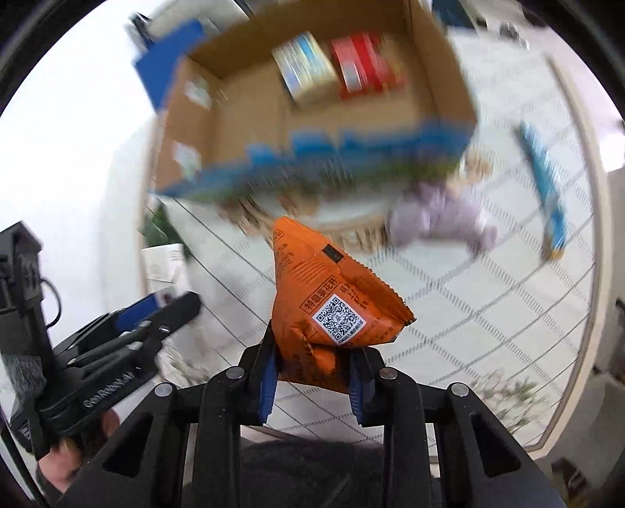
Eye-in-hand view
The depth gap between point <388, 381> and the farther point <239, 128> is two hundred forty-three millimetres.
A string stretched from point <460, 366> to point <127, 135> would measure one thousand thirty-nine millimetres.
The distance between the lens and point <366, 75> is two hundred ten millimetres.
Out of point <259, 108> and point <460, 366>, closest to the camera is point <460, 366>.
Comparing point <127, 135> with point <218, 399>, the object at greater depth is point <127, 135>.
